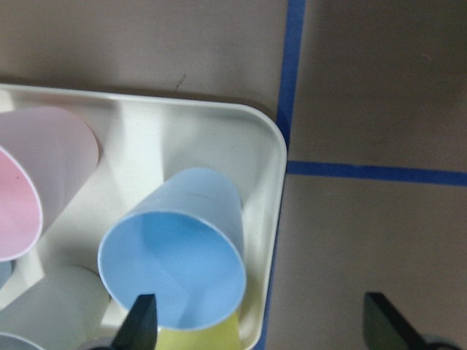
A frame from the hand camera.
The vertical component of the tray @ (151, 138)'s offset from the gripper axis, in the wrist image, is seventy-six millimetres up.
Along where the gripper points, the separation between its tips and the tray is seventy-nine millimetres.
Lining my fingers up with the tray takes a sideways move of seventy millimetres left.
